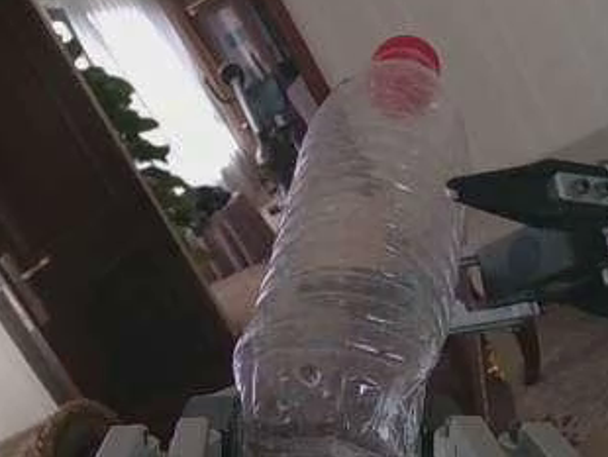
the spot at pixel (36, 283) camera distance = 226.7 cm
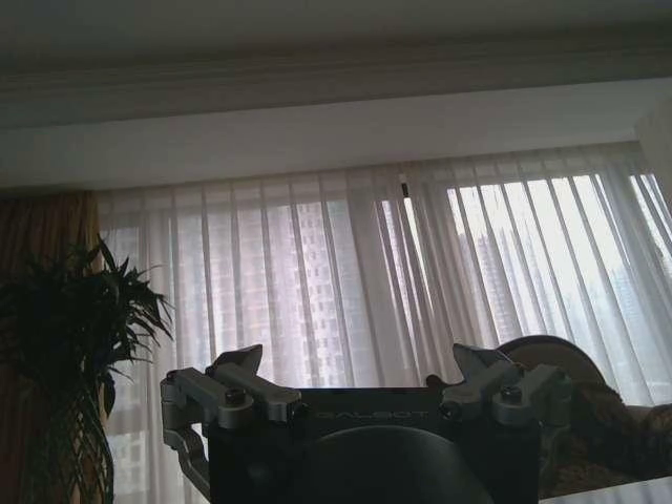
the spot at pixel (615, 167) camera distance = 299.6 cm
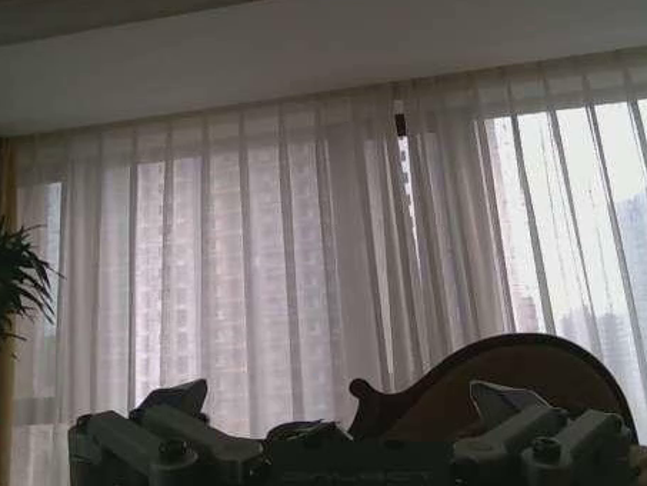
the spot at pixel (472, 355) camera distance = 175.3 cm
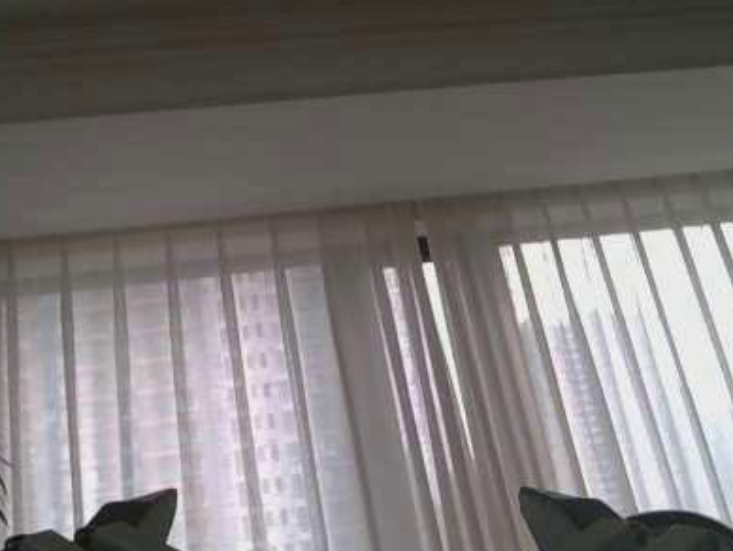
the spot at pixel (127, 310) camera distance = 258.6 cm
